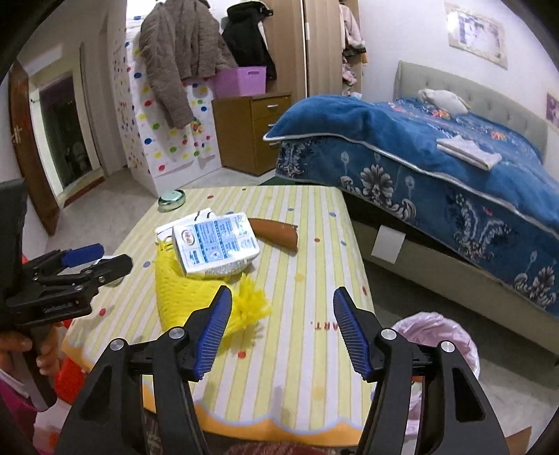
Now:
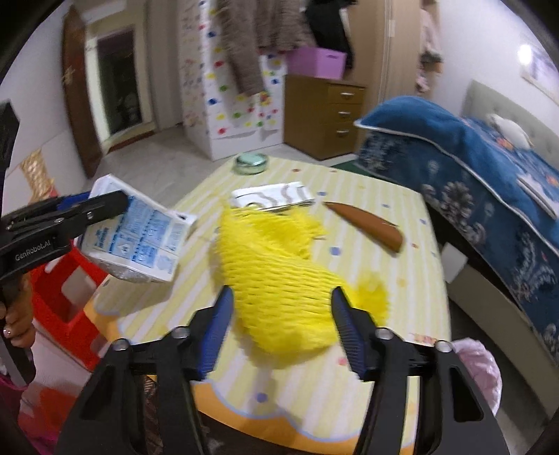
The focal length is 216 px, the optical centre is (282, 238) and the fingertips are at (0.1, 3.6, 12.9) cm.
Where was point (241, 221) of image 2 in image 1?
[162, 254]
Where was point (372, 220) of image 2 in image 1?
[273, 227]
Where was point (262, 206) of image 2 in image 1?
[176, 238]
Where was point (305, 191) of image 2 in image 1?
[213, 216]
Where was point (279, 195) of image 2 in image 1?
[191, 225]
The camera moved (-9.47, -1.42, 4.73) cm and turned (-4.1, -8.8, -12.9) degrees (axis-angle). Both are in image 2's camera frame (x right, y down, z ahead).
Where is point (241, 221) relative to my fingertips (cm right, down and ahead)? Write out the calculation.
Same point in image 1: (162, 254)
Lens distortion: too large to triangulate
Depth by eye ≈ 24.4 cm
Right of the camera = (x - centre x) * depth / focal length = (241 - 282) * 24.4 / 216 = -4.6 cm
Down from the camera = (y - centre y) * depth / focal length = (221 - 238) * 24.4 / 216 = -1.9 cm
From the fingertips = (right, down, depth) - fingertips = (-4.6, -1.9, 24.4) - (0.1, 3.6, 12.9) = (-4.7, -5.5, 11.5) cm
Between the fingers? no
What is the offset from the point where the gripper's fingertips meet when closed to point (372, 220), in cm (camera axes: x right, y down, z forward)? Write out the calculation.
Same point in image 1: (273, 227)
Lens distortion: too large to triangulate
Depth by eye ≈ 30.9 cm
Right of the camera ≈ 13.8 cm
Down from the camera ≈ -2.7 cm
From the fingertips = (right, down, depth) - fingertips = (13.8, -2.7, 30.9) - (0.1, 3.6, 12.9) = (13.7, -6.3, 18.0) cm
Between the fingers? no
